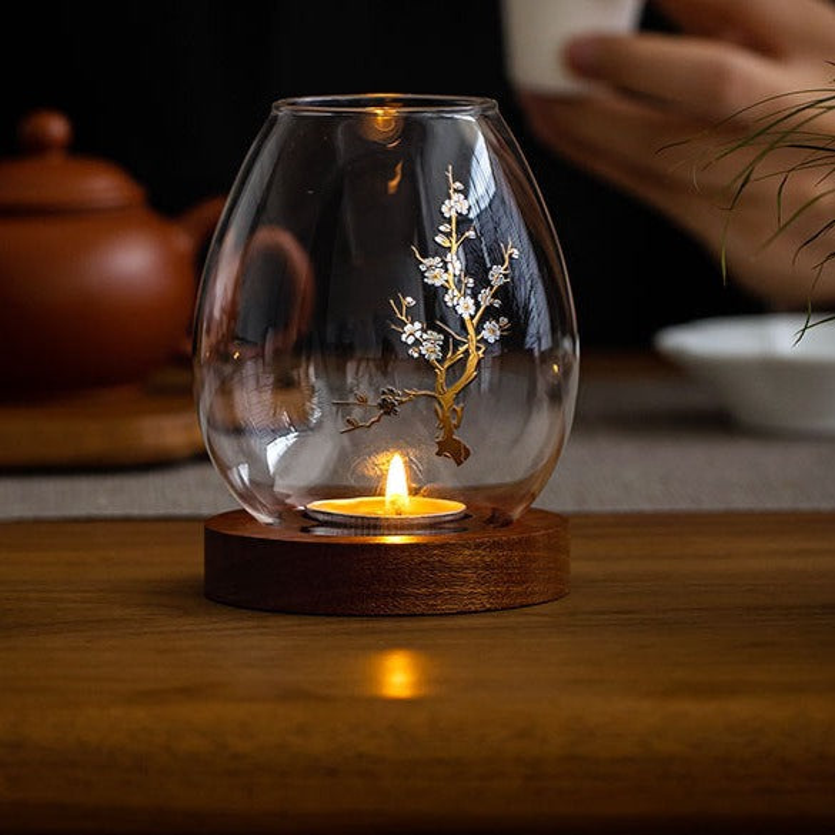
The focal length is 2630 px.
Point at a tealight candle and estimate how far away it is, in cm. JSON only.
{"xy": [387, 505], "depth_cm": 64.1}
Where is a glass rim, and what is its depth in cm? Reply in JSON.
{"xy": [387, 102], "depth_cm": 62.4}
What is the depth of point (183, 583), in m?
0.667
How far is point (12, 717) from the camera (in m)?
0.547
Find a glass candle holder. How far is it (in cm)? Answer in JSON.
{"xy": [387, 317], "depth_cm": 61.7}
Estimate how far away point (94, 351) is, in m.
0.959
